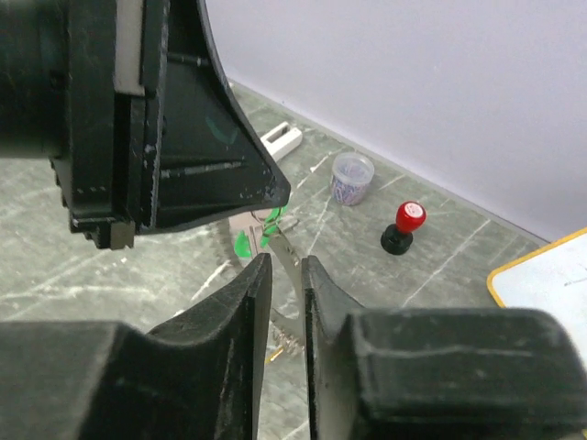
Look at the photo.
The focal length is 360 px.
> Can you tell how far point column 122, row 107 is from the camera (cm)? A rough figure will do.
11 centimetres
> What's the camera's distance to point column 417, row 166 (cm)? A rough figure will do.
62 centimetres
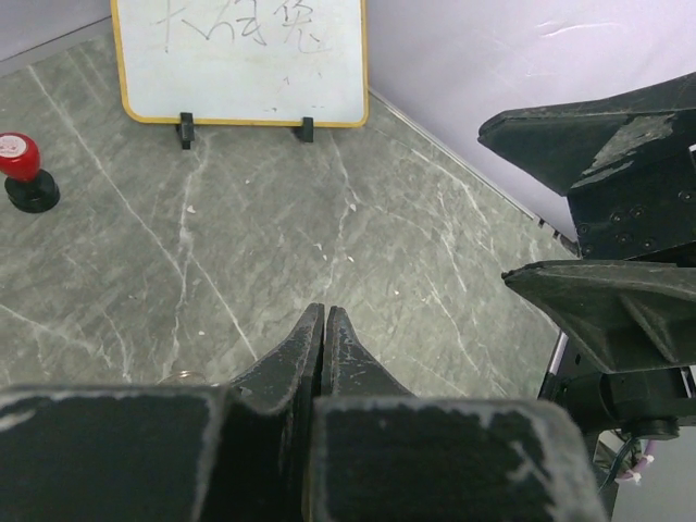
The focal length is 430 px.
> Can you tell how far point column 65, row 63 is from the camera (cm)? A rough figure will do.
50 centimetres
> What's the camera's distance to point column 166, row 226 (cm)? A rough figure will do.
45 centimetres
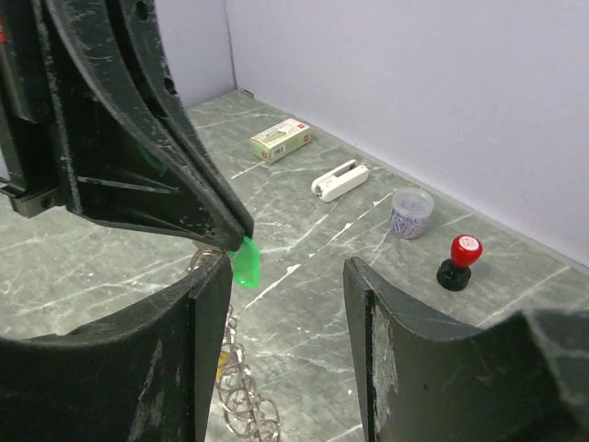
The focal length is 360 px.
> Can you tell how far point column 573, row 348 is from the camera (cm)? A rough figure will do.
3 centimetres
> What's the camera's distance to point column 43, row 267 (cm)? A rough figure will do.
51 centimetres
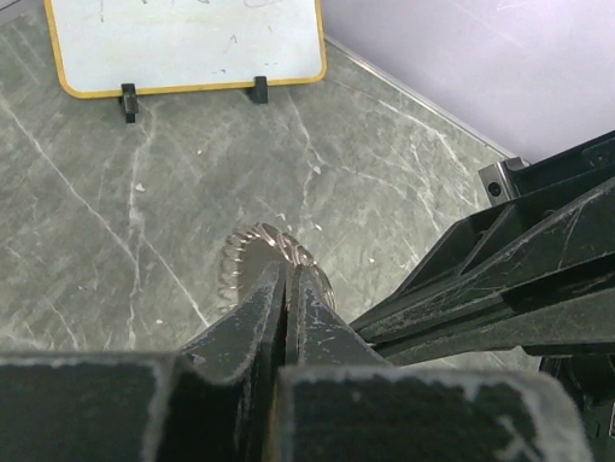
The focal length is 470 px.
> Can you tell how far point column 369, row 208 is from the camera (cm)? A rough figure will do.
54 centimetres
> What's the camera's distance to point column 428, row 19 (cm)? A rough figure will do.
62 centimetres
